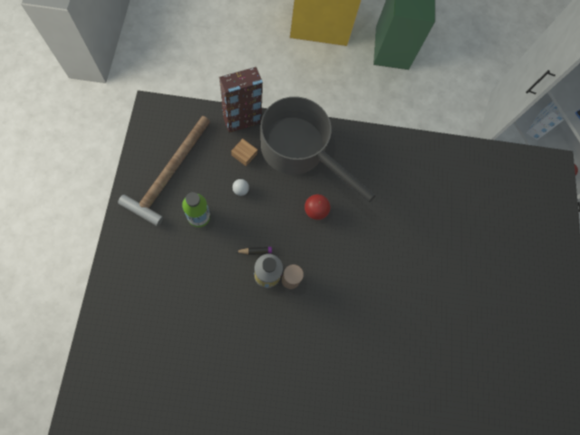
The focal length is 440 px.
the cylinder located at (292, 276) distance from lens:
97 centimetres
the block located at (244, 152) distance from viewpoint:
110 centimetres
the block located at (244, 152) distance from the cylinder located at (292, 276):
34 centimetres
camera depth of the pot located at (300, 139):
115 centimetres
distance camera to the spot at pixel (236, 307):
101 centimetres
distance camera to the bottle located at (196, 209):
97 centimetres
